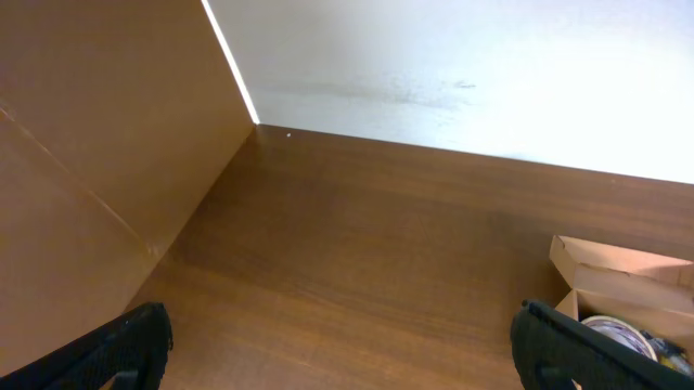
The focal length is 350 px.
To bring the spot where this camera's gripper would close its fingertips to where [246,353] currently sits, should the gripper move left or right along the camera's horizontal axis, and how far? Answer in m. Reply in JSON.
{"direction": "left", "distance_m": 0.165}

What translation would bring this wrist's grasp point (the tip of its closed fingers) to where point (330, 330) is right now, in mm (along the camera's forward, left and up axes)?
(484, 29, -189)

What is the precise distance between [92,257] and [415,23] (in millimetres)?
675

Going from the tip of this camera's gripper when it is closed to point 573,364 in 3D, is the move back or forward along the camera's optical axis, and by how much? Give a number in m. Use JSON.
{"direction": "back", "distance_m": 0.023}

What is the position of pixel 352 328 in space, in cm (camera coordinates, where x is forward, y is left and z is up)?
(57.6, -0.8, -21.8)

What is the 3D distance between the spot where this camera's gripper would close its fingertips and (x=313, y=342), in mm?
520

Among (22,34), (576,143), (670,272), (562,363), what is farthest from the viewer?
(576,143)

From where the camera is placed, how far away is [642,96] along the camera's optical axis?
0.580 m

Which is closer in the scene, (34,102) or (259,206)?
(34,102)

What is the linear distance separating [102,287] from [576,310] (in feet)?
2.416

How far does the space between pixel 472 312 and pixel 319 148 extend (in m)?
0.501

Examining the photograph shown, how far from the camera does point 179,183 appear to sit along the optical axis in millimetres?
733

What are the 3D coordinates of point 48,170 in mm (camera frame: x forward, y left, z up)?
(496, 427, 36)

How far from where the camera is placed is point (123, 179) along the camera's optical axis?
609mm

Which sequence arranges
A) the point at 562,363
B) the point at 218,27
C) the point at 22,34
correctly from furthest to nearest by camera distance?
the point at 218,27
the point at 22,34
the point at 562,363

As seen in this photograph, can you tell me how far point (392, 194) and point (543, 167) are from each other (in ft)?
1.066

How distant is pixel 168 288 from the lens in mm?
666

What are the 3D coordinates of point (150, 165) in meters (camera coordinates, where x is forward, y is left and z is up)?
(0.657, 0.372, 0.057)

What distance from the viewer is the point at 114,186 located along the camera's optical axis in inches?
23.44

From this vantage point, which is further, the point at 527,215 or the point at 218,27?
the point at 218,27

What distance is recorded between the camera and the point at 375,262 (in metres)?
0.647

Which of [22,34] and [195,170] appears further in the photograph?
[195,170]

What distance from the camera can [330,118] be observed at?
0.855 metres

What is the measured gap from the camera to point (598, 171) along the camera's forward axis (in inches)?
28.12

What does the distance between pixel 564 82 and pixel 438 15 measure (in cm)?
24.8

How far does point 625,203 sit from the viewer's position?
661 millimetres

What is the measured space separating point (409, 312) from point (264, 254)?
0.975ft
